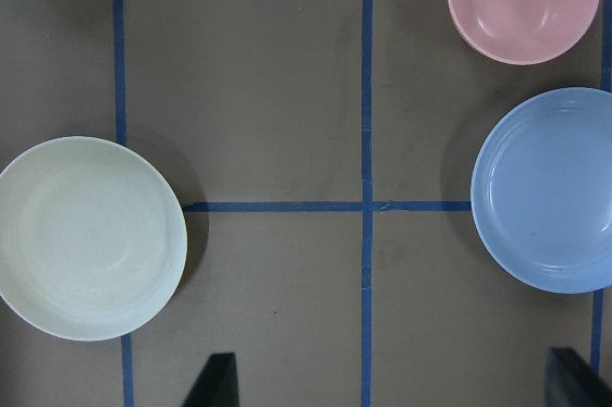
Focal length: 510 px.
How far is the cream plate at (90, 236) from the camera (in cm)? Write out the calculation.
Physical size ~ 20.0 cm
Edges: (94, 137), (94, 341)
Apparent size = 341 - 137 = 204 px
Distance = focal length * physical size / apparent size = 510 * 20.0 / 204 = 50.0 cm
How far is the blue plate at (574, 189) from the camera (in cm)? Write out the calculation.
Physical size ~ 20.3 cm
Edges: (573, 87), (573, 293)
Apparent size = 293 - 87 = 206 px
Distance = focal length * physical size / apparent size = 510 * 20.3 / 206 = 50.3 cm
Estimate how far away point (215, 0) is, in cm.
49.8
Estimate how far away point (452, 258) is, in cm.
51.8
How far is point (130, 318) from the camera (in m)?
0.503
